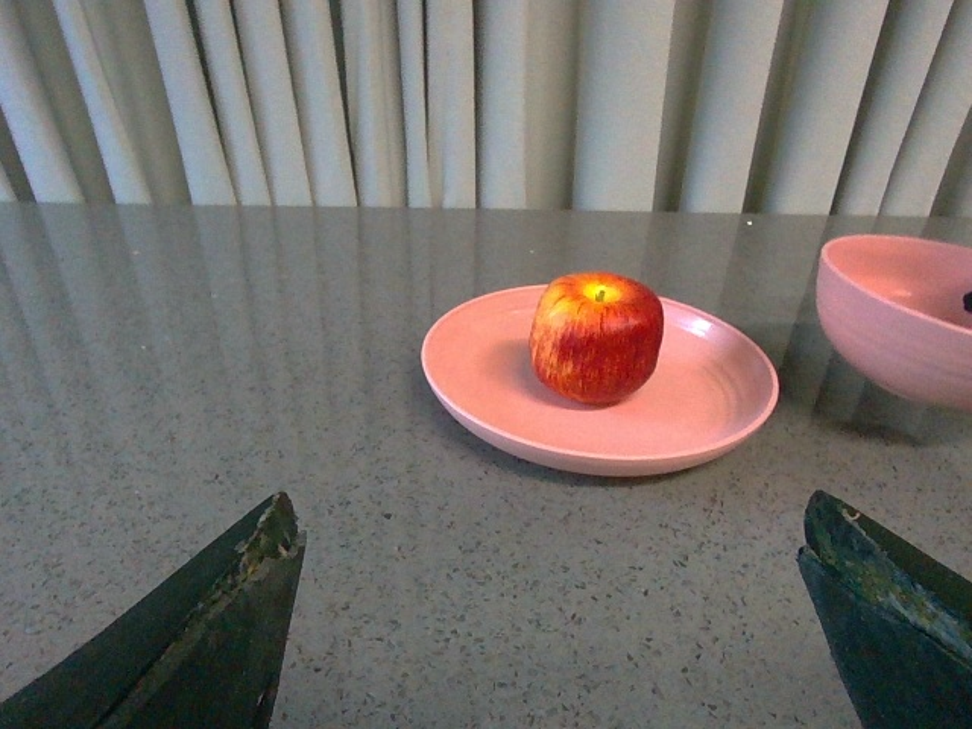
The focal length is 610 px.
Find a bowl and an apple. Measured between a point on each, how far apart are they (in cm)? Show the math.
Bowl: at (896, 319), depth ≈ 27.3 cm
Apple: at (597, 337), depth ≈ 29.8 cm
Difference across the image ≈ 13.2 cm
Depth difference = 29.8 − 27.3 = 2.5 cm
Total distance = √(difference across the image² + depth difference²) = √(13.2² + 2.5²) = 13.4 cm
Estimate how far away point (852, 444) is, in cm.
32.1
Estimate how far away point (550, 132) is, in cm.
70.2
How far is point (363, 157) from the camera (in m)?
0.69
